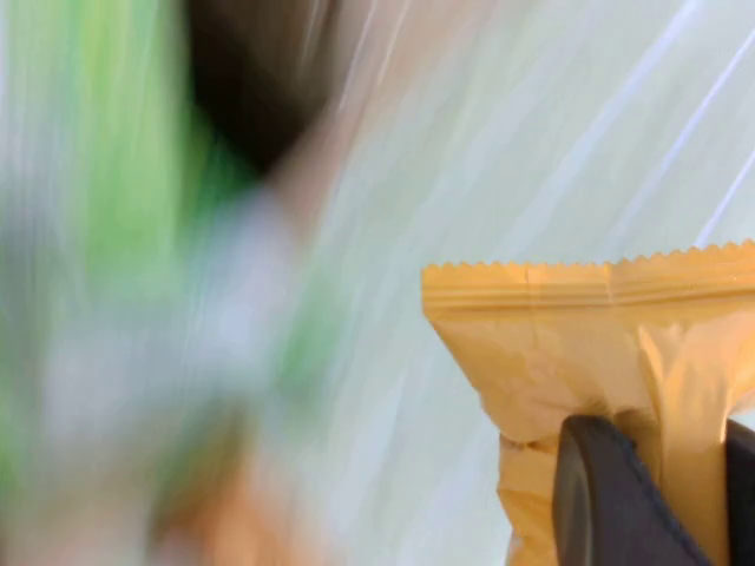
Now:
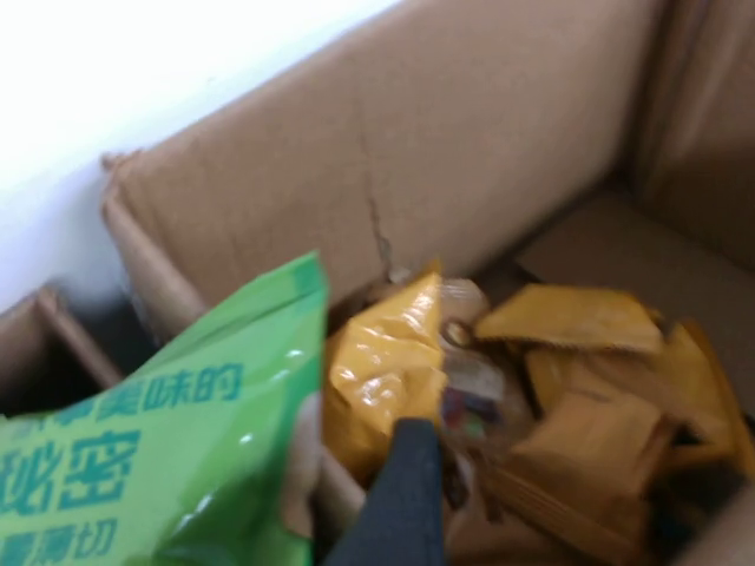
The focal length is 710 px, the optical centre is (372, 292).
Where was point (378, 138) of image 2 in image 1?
out of view
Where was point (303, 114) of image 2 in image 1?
out of view
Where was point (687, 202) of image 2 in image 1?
out of view
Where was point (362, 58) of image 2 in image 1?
out of view
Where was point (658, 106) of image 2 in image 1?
out of view
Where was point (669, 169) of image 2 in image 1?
out of view
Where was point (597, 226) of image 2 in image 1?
out of view
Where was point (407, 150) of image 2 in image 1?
out of view
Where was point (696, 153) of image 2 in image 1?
out of view
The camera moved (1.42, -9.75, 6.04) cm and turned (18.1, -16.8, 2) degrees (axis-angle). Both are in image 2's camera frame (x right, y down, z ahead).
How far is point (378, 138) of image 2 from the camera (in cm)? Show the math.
Same point in image 1: out of view, so can't triangulate
Depth by eye ≈ 25.1 cm
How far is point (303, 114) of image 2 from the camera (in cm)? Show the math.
Same point in image 1: out of view, so can't triangulate
Depth by eye ≈ 22.2 cm
